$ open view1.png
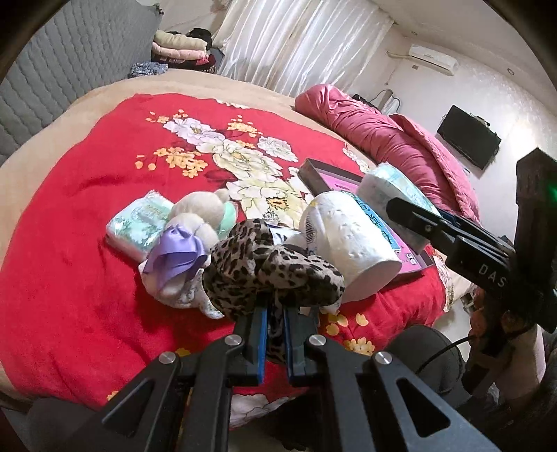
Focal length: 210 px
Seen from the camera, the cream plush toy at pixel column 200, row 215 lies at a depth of 16.4 cm.
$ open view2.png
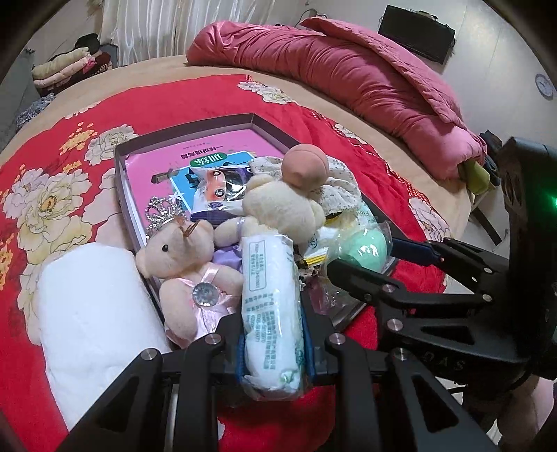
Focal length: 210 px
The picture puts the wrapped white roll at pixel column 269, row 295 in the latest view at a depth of 9.3 cm.
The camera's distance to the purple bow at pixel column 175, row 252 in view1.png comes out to 12.3 cm.
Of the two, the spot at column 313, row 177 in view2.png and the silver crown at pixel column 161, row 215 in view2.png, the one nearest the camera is the silver crown at pixel column 161, row 215 in view2.png.
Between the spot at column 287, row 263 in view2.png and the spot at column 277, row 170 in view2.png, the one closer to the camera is the spot at column 287, row 263 in view2.png.
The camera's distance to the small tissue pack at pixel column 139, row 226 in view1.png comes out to 16.7 cm.
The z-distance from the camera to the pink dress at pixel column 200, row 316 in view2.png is 10.6 cm.
